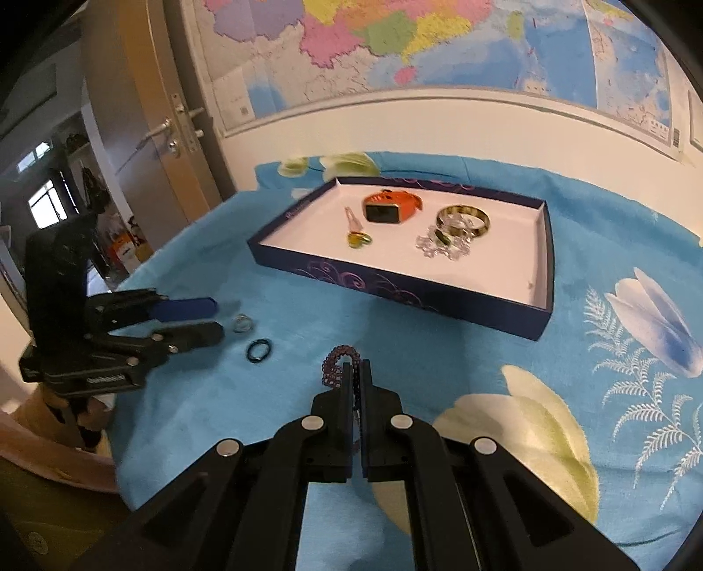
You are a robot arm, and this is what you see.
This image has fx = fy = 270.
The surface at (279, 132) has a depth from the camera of 47.0cm.
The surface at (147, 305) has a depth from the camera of 17.9cm.
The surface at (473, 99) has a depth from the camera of 26.3cm.
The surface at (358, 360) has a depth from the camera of 13.4cm.
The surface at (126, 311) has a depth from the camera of 16.6cm.
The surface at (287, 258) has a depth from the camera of 25.7cm.
